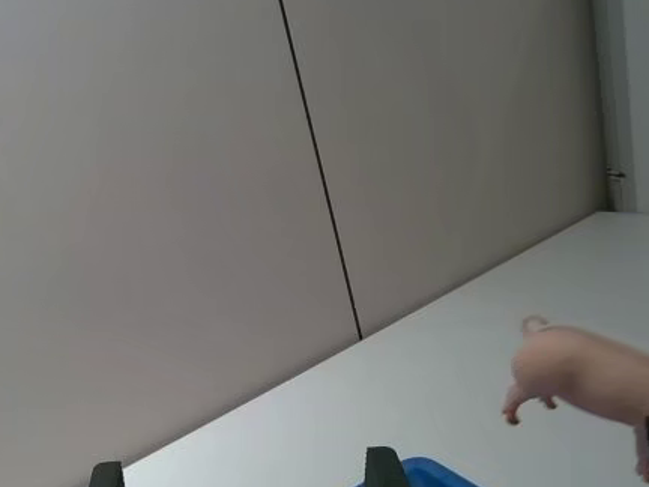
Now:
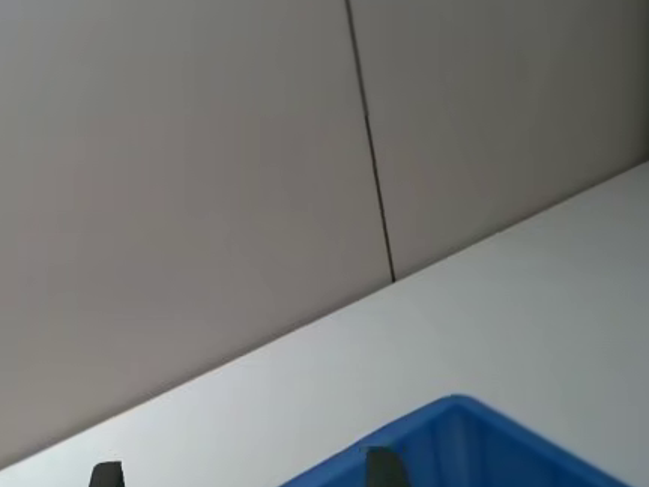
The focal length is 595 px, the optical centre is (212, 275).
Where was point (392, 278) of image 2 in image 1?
[359, 336]
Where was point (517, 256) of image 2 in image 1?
[479, 309]
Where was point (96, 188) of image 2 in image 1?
[62, 260]
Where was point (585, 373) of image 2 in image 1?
[546, 426]
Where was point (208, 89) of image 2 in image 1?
[170, 161]
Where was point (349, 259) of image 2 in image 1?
[316, 318]
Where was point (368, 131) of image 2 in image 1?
[328, 194]
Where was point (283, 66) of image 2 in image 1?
[242, 137]
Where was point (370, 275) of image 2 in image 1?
[338, 333]
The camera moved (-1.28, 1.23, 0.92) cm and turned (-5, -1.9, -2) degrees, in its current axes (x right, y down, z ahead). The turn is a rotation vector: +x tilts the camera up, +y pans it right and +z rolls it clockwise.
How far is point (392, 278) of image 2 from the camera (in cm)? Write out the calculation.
In image 1: (359, 336)
Lens distortion: small
With the camera's turn undone = (359, 336) rotated by (5, 1.9, 2) degrees = (378, 290)
Disparity in x = 378 - 392 = -14 px
Pixels from centre = 378 - 212 = 166 px
Depth = (focal length * move right - pixels from centre * move ahead) / disparity = (595 * (-1.28) - 166 * 0.92) / (-14) = (-761.6 - 152.72) / (-14) = -914.32 / (-14) = 65.3 cm
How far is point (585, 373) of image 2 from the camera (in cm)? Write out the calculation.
In image 1: (546, 426)
Lens distortion: small
With the camera's turn undone = (546, 426) rotated by (5, 1.9, 2) degrees = (561, 386)
Disparity in x = 561 - 585 = -24 px
Pixels from centre = 561 - 212 = 349 px
Depth = (focal length * move right - pixels from centre * move ahead) / disparity = (595 * (-1.28) - 349 * 0.92) / (-24) = (-761.6 - 321.08) / (-24) = -1082.68 / (-24) = 45.1 cm
